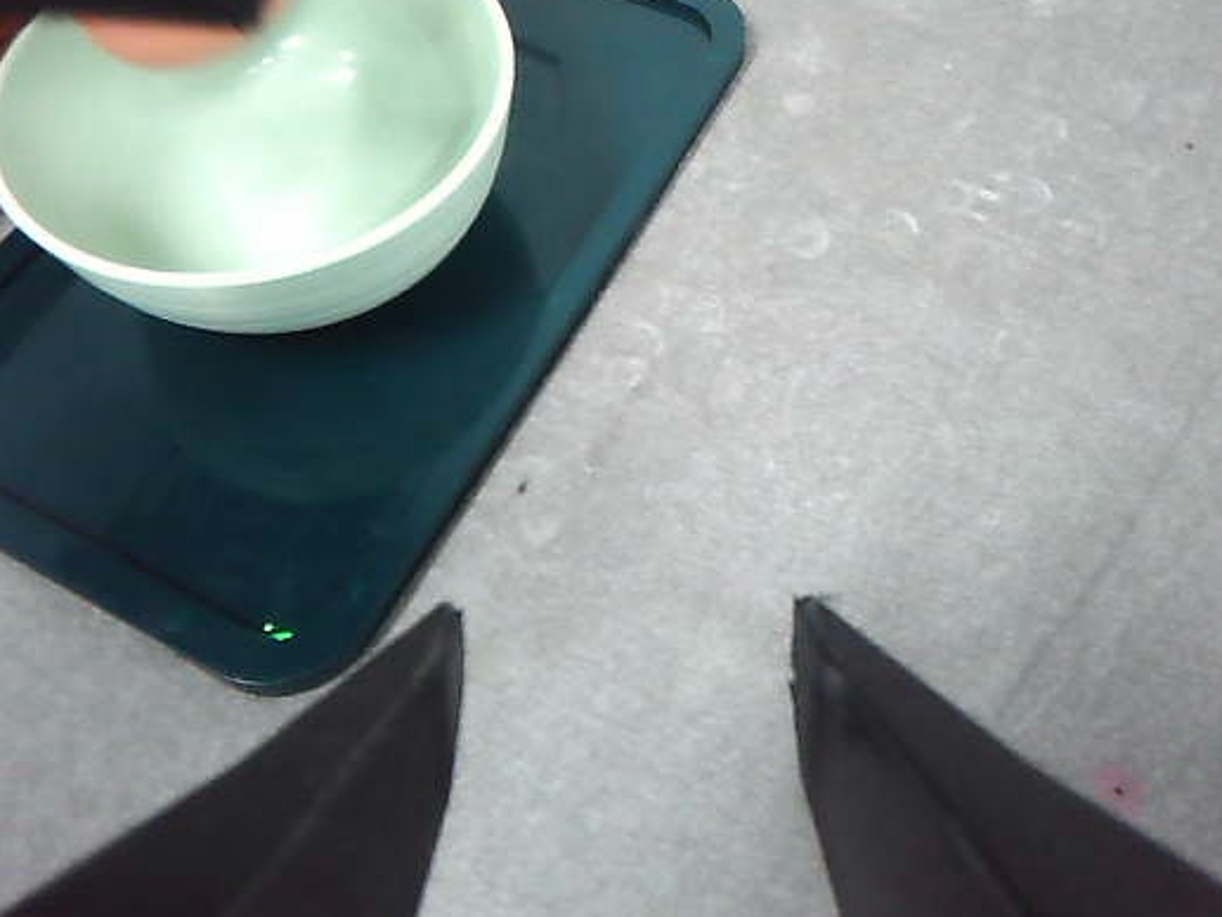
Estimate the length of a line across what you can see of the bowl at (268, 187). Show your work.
Physical size ≈ 12.2 cm
Edge pixels: (25, 231), (511, 47)
Size in pixels = √((511 - 25)² + (231 - 47)²) = 520 px
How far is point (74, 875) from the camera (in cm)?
7.3
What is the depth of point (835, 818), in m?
0.105
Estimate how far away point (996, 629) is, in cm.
26.2
